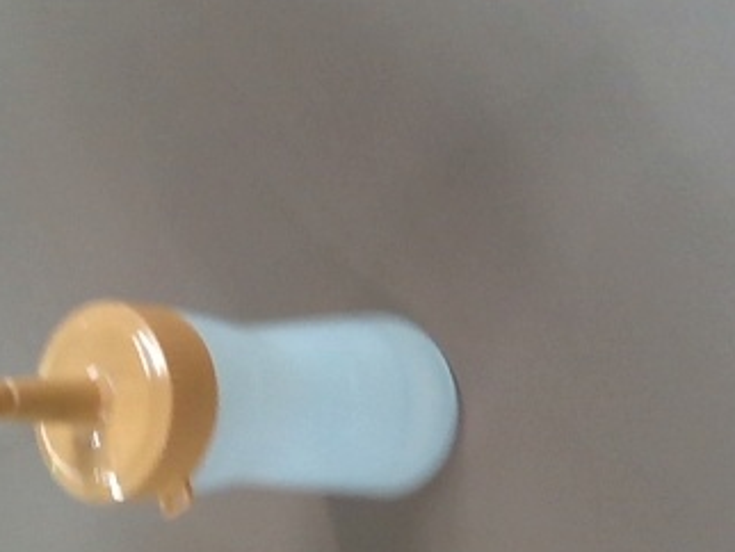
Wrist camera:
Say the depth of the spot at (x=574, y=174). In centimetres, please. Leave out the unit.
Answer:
33.6
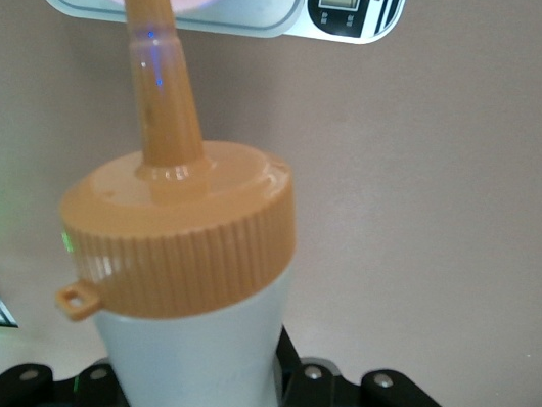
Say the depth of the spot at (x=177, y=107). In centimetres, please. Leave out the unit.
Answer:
26.8
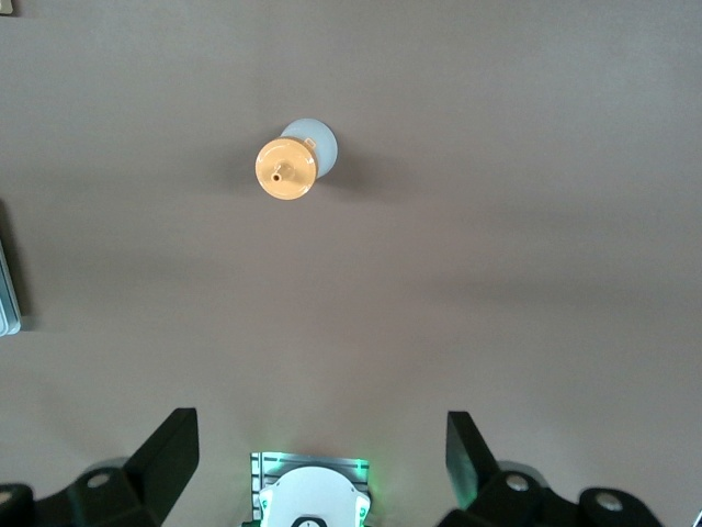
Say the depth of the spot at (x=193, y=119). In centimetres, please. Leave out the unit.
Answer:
50.5
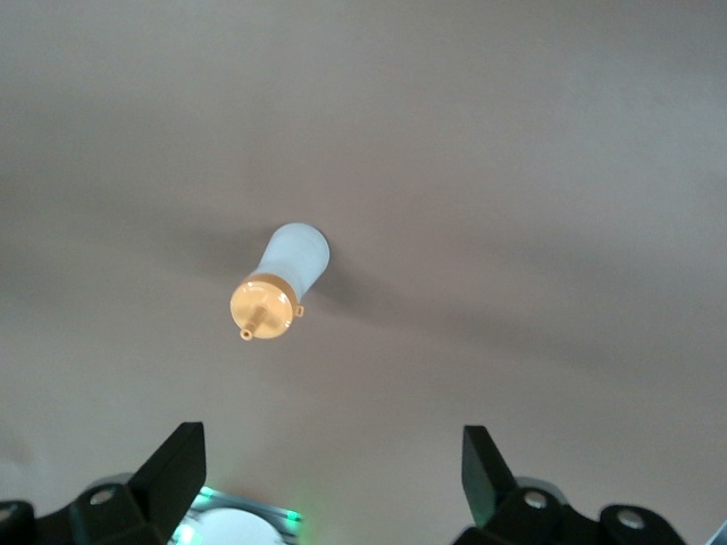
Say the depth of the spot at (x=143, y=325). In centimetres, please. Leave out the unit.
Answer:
56.2
